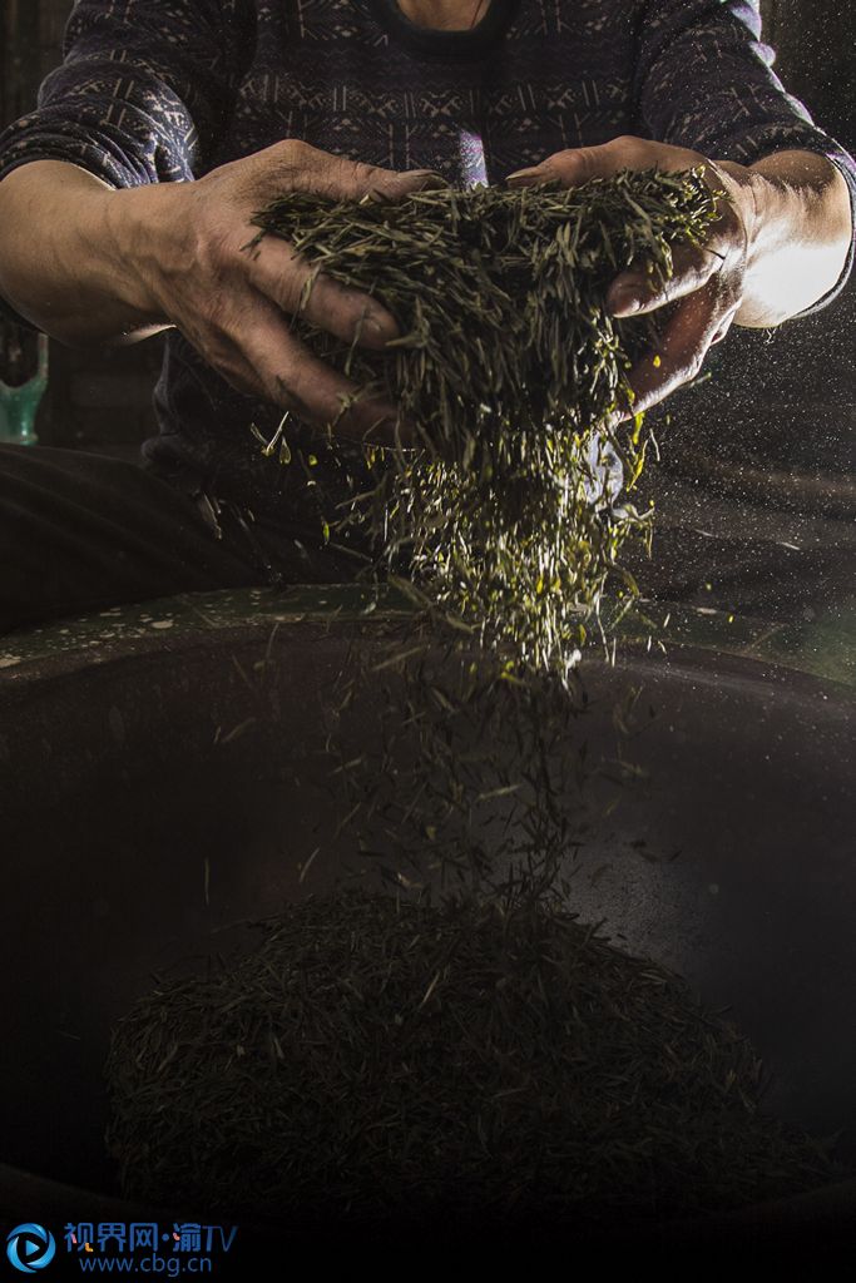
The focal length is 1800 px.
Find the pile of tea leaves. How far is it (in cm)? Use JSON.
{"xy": [441, 1079], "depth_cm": 100.2}
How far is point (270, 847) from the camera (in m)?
1.17
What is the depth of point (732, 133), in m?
1.34
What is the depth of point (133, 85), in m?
1.32
